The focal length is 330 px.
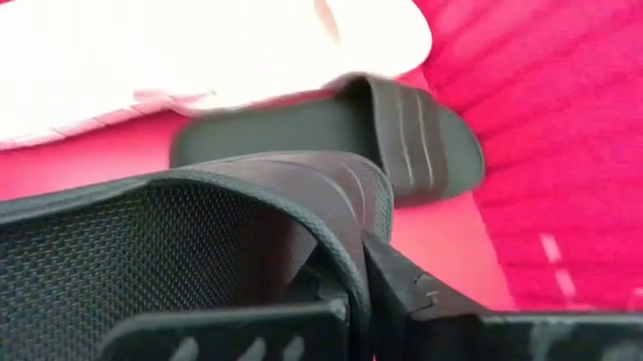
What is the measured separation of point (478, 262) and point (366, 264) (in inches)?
10.81

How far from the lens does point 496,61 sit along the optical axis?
0.27 m

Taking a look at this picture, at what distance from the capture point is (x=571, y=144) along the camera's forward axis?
237 millimetres

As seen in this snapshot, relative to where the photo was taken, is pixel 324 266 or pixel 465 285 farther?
pixel 465 285

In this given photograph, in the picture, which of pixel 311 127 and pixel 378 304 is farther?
pixel 311 127

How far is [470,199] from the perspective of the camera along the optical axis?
1.072 feet

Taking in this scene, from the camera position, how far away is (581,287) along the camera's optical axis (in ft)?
0.86

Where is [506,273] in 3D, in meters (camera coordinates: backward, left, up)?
(-0.320, -0.181, -0.089)

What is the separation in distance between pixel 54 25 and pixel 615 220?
38.2 cm

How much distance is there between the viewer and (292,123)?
0.847 feet

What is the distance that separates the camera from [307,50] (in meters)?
0.24

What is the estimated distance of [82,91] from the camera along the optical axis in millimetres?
190

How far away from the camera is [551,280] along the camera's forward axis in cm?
28.3

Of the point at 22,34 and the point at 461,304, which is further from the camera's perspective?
the point at 22,34

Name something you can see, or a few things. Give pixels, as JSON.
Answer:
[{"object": "pale slide", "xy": [202, 60]}]

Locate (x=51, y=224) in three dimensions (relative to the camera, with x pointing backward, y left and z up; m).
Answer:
(-0.083, 0.071, -0.010)

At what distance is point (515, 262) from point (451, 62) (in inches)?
7.87
